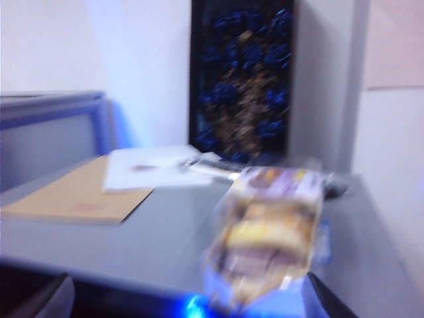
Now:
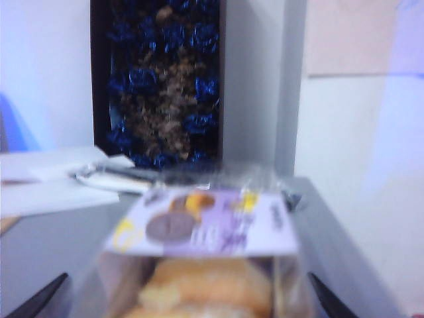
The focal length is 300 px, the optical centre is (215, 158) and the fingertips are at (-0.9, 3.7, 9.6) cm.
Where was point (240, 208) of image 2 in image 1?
[295, 176]
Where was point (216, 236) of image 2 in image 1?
[281, 187]
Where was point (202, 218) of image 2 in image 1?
[275, 180]
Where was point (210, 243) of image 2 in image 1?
[278, 190]
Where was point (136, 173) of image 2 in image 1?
[224, 164]
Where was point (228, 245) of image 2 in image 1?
[287, 191]
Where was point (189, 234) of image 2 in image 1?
[269, 186]
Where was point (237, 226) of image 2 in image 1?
[291, 185]
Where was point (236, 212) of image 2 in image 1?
[293, 178]
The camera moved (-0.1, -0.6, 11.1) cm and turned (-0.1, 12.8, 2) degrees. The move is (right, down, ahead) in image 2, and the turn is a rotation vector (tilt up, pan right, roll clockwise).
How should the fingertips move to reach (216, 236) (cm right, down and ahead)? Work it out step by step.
Same point in image 1: (281, 187)
Lens distortion: small
Corrected for the turn = (281, 187) rotated by (0.1, -12.8, -2) degrees = (214, 185)
Disparity in y = 185 - 236 = -51 px
Pixels from centre = 185 - 158 = 27 px
Depth = (focal length * move down - pixels from centre * move ahead) / disparity = (300 * (-0.6) - 27 * 11.1) / (-51) = (-180 - 299.7) / (-51) = -479.7 / (-51) = 9.4 cm
Right of the camera = (x - centre x) * depth / focal length = (216 - 215) * 9.4 / 300 = 0.0 cm
Down from the camera = (y - centre y) * depth / focal length = (236 - 158) * 9.4 / 300 = 2.4 cm
Offset = (right, down, depth) - fingertips = (0.0, 2.4, 9.4) - (-0.9, 3.7, 9.6) = (0.9, -1.3, -0.2) cm
Would closing now pinch that exact spot? maybe
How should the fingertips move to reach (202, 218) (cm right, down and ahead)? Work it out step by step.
Same point in image 1: (275, 180)
Lens distortion: small
Corrected for the turn = (275, 180) rotated by (0.1, -12.8, -2) degrees = (208, 178)
Disparity in y = 178 - 218 = -40 px
Pixels from centre = 178 - 158 = 20 px
Depth = (focal length * move down - pixels from centre * move ahead) / disparity = (300 * (-0.6) - 20 * 11.1) / (-40) = (-180 - 222) / (-40) = -402 / (-40) = 10.1 cm
Right of the camera = (x - centre x) * depth / focal length = (202 - 215) * 10.1 / 300 = -0.4 cm
Down from the camera = (y - centre y) * depth / focal length = (218 - 158) * 10.1 / 300 = 2.0 cm
Offset = (right, down, depth) - fingertips = (-0.4, 2.0, 10.1) - (-0.9, 3.7, 9.6) = (0.5, -1.7, 0.5) cm
Would closing now pinch that exact spot? maybe
